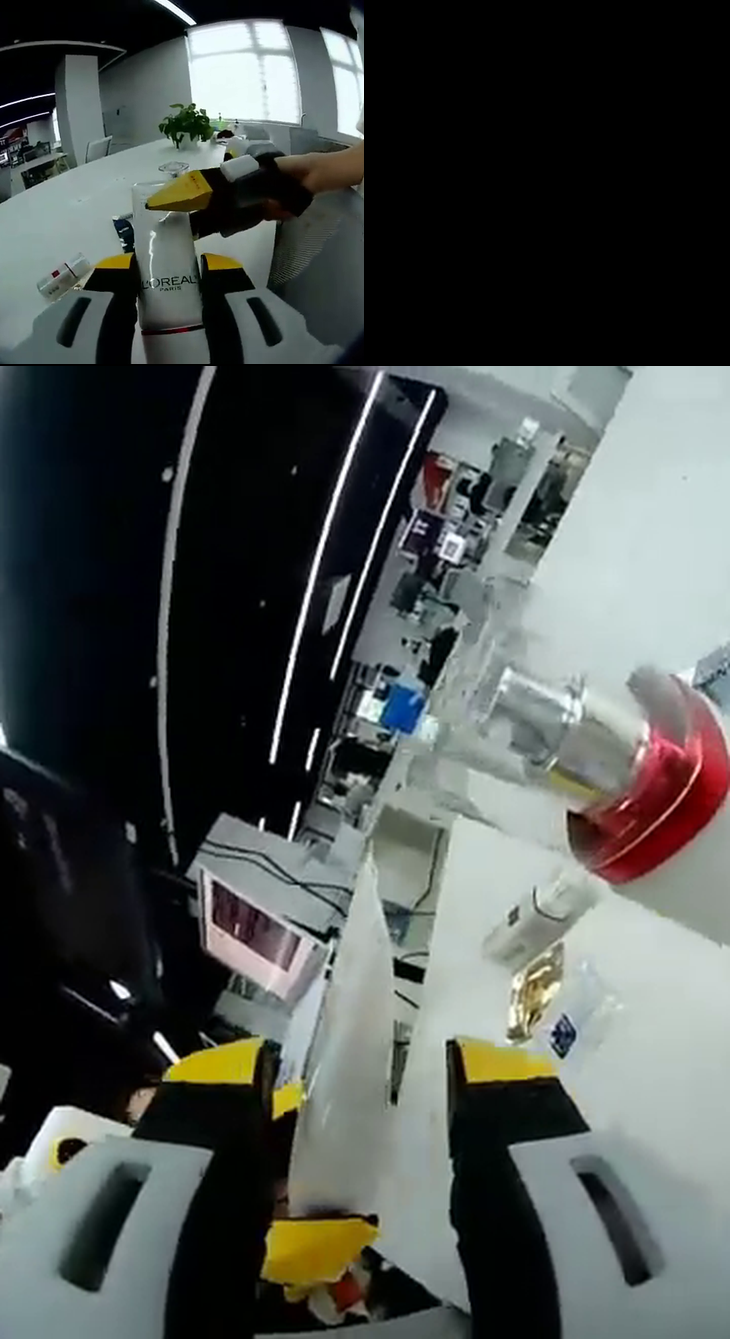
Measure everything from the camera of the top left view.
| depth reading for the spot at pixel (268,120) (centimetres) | 198 |
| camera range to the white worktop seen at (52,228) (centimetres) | 34 |
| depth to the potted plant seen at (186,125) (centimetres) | 98 |
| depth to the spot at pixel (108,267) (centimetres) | 8 |
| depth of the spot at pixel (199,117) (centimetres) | 104 |
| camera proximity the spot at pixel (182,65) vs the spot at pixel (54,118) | spot at pixel (182,65) |
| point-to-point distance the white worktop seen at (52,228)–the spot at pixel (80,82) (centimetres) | 290 |
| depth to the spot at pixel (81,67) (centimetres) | 190 |
